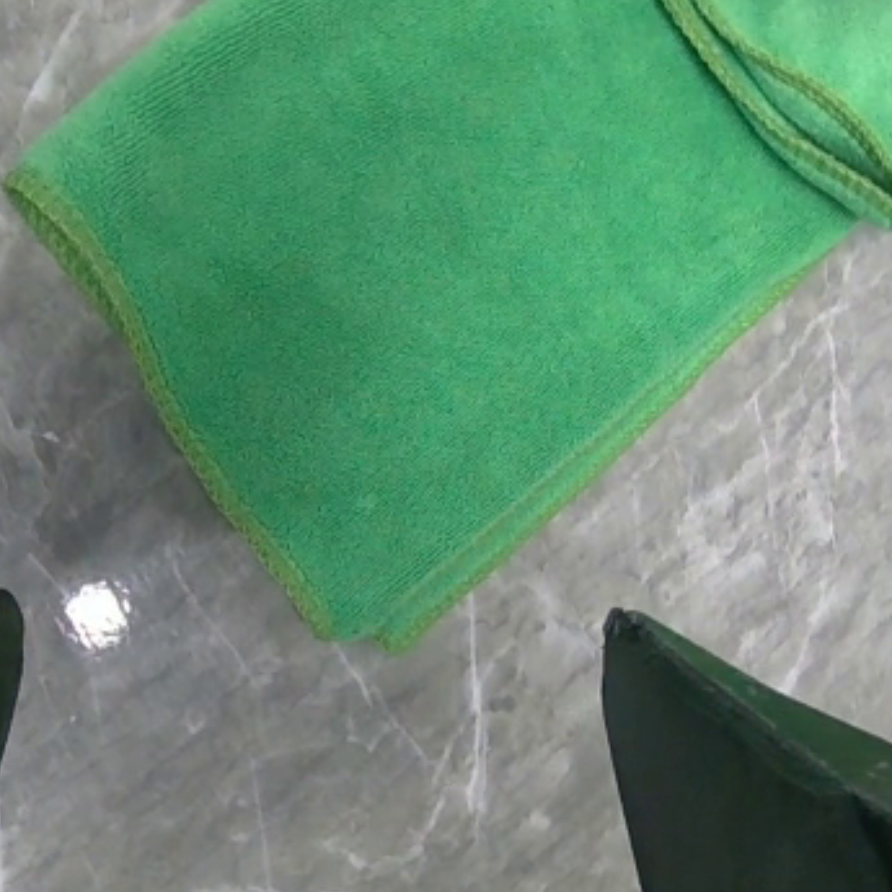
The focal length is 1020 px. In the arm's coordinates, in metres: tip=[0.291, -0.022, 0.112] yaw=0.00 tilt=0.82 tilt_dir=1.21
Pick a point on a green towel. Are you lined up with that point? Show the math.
Green towel: at (422, 215)
Where the gripper would land if lowered vertically: (172, 529)
Offset right in the picture: about 0.060 m
Offset up in the picture: about 0.077 m
Picture right, in the arm's axes = (cos(yaw), sin(yaw)) = (cos(0.00), sin(0.00)) = (1.000, 0.000)
Picture up, in the arm's axes = (-sin(yaw), cos(yaw)) = (0.000, 1.000)
Move = offset right * picture right + offset up * picture up = 0.060 * (1.000, 0.000) + 0.077 * (0.000, 1.000) = (0.060, 0.077) m
Target = tip + move = (0.291, -0.022) + (0.060, 0.077) = (0.351, 0.055) m
Length of the move = sqrt(0.060^2 + 0.077^2) = 0.098 m
Lined up (within 0.02 m)? 0.098 >= 0.02, so no
